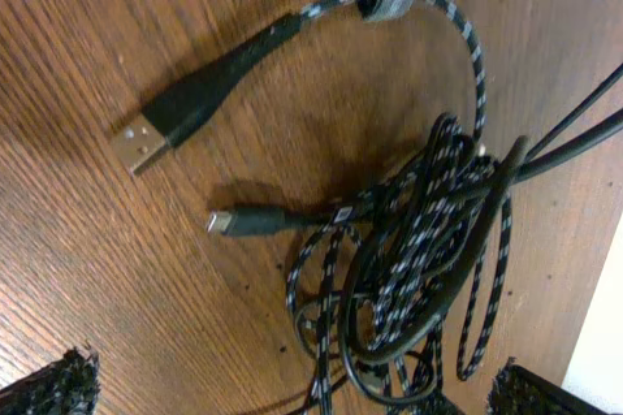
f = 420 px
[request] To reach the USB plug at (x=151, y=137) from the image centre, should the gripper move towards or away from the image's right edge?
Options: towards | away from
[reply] away from
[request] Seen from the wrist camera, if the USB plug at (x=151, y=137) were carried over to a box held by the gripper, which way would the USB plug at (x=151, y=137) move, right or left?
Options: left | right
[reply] right
